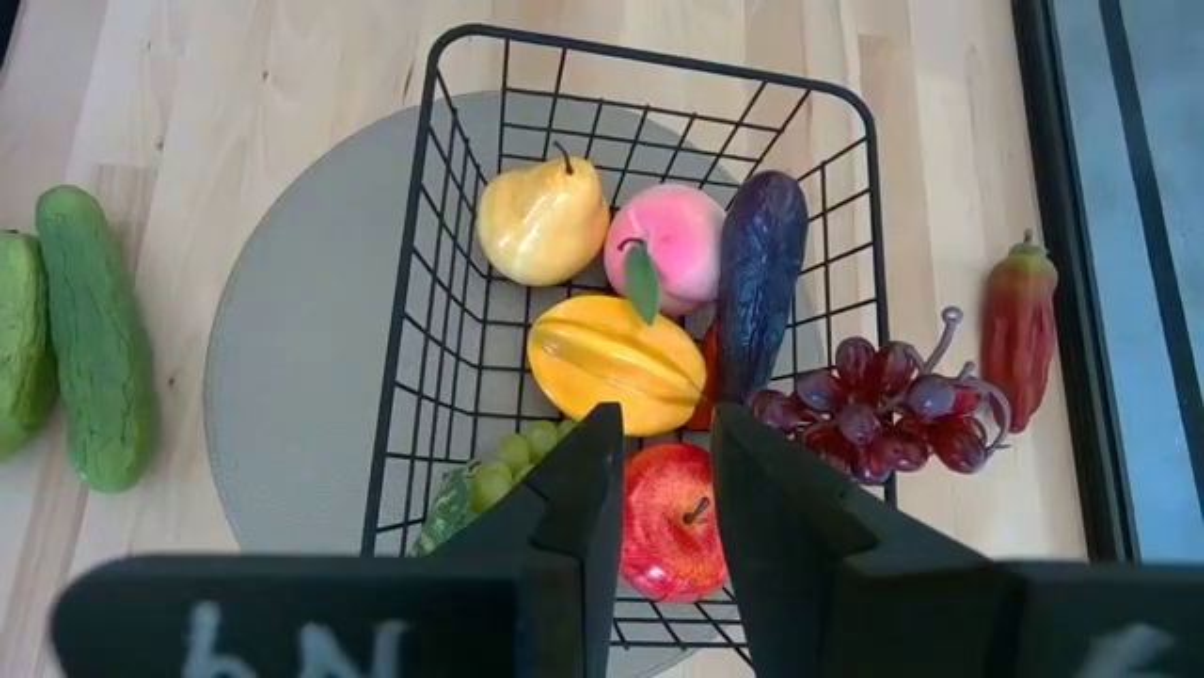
3 centimetres wide hole, the yellow pear-shaped fruit @ [546, 209] pass or not
A) Yes
B) No
B
Find the distance between the pink peach @ [670, 215] and the eggplant @ [762, 242].
A) 3 centimetres
B) 2 centimetres
C) 6 centimetres
C
Tell me the distance from the viewpoint to the red pepper @ [1018, 309].
A) 13 centimetres
B) 42 centimetres
C) 7 centimetres
D) 23 centimetres
B
Tell me how long the red pepper @ [1018, 309] is, end to end.
A) 8 centimetres
B) 13 centimetres
B
